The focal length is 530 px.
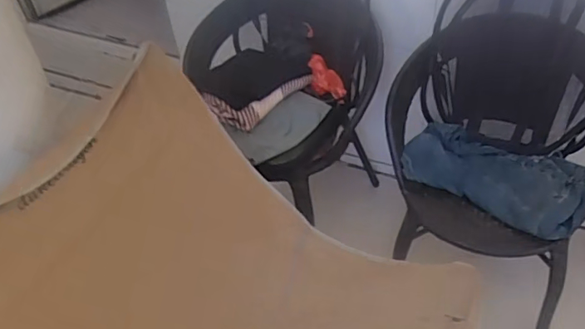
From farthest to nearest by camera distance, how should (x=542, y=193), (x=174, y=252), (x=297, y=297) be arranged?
(x=542, y=193) > (x=297, y=297) > (x=174, y=252)

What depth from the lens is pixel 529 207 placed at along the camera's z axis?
1.14 meters

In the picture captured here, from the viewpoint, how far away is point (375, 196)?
1.79 m

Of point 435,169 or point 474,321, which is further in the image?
point 435,169

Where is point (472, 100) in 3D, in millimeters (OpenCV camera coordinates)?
(472, -167, 1364)

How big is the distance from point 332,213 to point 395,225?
0.703 feet

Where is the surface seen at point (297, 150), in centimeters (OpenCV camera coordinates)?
(1.5, -3.0, 128.5)

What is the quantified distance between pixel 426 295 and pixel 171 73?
2.017 feet

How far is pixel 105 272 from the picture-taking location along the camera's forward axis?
0.82 metres

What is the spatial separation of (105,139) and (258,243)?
1.103ft

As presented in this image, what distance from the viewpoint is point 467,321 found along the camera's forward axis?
0.97 metres

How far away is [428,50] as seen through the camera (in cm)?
124.2

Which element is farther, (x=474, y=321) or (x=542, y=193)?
(x=542, y=193)

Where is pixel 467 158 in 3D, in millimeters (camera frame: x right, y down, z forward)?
(431, -15, 1273)

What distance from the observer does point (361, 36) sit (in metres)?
1.44

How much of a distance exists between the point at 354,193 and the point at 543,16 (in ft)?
2.65

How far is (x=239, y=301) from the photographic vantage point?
3.180 feet

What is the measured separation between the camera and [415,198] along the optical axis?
1.24 metres

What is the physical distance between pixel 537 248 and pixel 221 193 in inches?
26.85

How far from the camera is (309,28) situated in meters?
1.43

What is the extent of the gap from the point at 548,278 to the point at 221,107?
856 millimetres

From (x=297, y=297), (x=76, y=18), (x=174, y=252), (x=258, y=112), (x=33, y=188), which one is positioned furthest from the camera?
(x=76, y=18)

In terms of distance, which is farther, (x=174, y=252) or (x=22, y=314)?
(x=174, y=252)
